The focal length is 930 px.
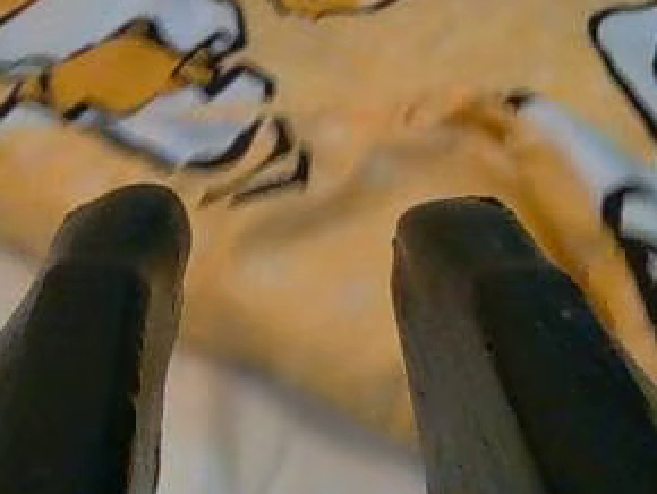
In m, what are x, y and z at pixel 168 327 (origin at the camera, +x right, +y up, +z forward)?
(-0.016, -0.008, 0.092)

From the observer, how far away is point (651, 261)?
0.265 metres

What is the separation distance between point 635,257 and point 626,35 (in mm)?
210

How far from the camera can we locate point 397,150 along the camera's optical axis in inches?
12.23

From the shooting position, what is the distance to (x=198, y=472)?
27.9cm

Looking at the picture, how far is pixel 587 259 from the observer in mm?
274

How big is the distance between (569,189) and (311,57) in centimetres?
17.8

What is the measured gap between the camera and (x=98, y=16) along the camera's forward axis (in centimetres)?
45.6

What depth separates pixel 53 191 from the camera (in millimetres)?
312

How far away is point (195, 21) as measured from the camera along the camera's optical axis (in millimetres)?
456

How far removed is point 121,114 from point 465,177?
16.0 centimetres

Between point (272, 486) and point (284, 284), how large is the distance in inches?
2.32

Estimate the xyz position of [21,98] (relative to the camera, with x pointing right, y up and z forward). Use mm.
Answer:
(-134, 64, 384)

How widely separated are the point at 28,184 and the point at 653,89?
10.43 inches

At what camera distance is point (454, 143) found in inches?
12.19

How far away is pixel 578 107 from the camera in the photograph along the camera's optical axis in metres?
0.396

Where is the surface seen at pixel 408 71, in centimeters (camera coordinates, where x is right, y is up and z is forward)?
(3.6, 7.9, 41.5)

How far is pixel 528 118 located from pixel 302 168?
75 millimetres
